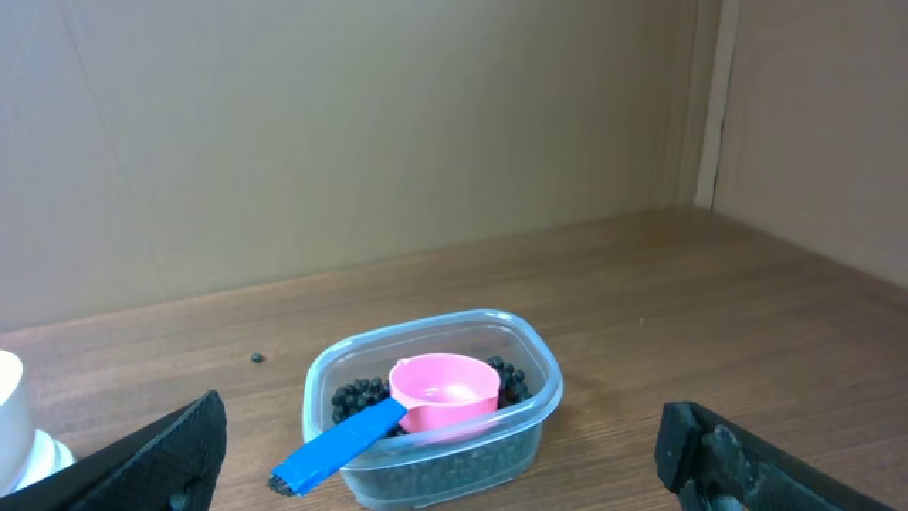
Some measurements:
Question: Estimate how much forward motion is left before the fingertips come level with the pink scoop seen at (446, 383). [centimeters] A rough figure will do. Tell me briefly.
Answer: 19 centimeters.

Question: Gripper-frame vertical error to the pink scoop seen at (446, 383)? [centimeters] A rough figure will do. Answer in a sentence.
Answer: The gripper should go 15 centimeters down.

